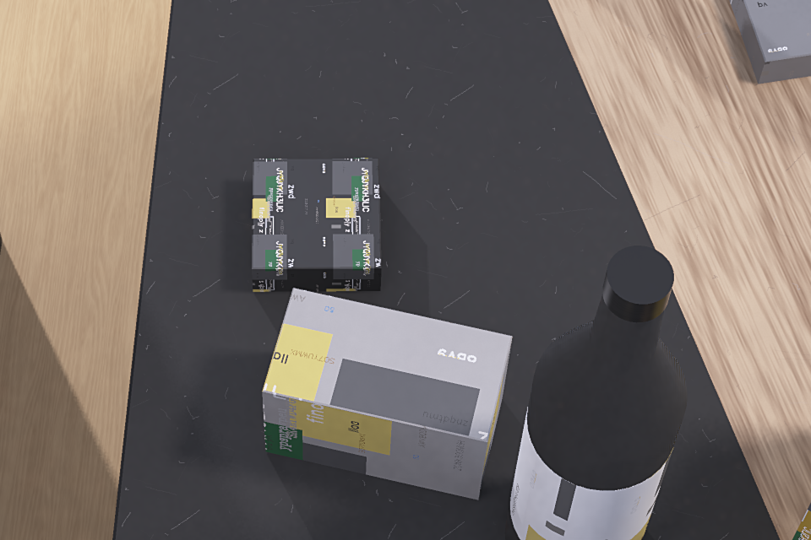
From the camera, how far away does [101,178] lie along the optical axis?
79.55 inches

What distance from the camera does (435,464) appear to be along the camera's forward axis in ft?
3.876

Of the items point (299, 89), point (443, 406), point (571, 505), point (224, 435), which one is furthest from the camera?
point (299, 89)

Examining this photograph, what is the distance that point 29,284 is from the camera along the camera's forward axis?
77.20 inches

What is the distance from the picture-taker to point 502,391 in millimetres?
1212

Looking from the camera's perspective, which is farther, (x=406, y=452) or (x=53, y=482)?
(x=53, y=482)

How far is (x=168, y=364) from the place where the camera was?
1247mm

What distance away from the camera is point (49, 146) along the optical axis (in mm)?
2037

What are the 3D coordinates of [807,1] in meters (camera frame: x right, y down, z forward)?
(0.258, -0.173, 1.361)

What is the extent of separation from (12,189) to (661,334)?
3.014 ft

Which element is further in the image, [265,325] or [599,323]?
[265,325]

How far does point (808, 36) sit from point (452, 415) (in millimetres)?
381

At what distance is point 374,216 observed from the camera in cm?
126.7

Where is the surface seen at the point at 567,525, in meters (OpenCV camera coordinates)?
(0.084, 0.132, 1.096)

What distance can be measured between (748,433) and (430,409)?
0.679 ft

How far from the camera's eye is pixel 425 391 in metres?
1.155

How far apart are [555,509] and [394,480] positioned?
15.0 centimetres
